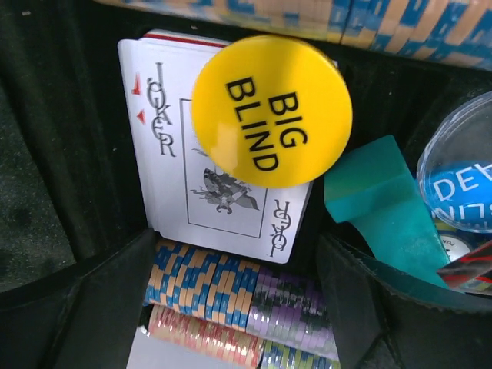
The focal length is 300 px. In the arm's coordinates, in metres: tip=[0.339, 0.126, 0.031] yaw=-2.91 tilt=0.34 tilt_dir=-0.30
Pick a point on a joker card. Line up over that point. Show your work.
Joker card: pixel (193, 200)
Spot straight below the gripper: (234, 236)
Offset right in the picture ≈ -0.014 m
Offset up in the picture ≈ 0.028 m
Picture right, in the arm's axes = (cos(yaw), sin(yaw)) = (cos(-2.91), sin(-2.91)) = (-0.973, -0.230)
Picture up, in the arm's axes = (-sin(yaw), cos(yaw)) = (0.230, -0.973)
Move = offset right × picture right + offset up × picture up = -0.014 × (-0.973, -0.230) + 0.028 × (0.230, -0.973) = (0.020, -0.024) m
Goal = tip + move = (0.339, 0.126) + (0.020, -0.024) = (0.359, 0.102) m
Length of the move = √(0.020² + (-0.024)²) = 0.031 m
Already lined up (within 0.02 m)? 0.031 ≥ 0.02, so no
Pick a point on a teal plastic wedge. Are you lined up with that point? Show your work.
Teal plastic wedge: pixel (380, 200)
Spot straight below the gripper: (234, 236)
Offset right in the picture ≈ 0.054 m
Offset up in the picture ≈ 0.051 m
Picture right, in the arm's axes = (cos(yaw), sin(yaw)) = (cos(-2.91), sin(-2.91)) = (-0.973, -0.230)
Picture up, in the arm's axes = (-sin(yaw), cos(yaw)) = (0.230, -0.973)
Move = offset right × picture right + offset up × picture up = 0.054 × (-0.973, -0.230) + 0.051 × (0.230, -0.973) = (-0.041, -0.062) m
Goal = tip + move = (0.339, 0.126) + (-0.041, -0.062) = (0.298, 0.064) m
Length of the move = √((-0.041)² + (-0.062)²) = 0.074 m
Lined up (within 0.02 m)? 0.074 ≥ 0.02, so no
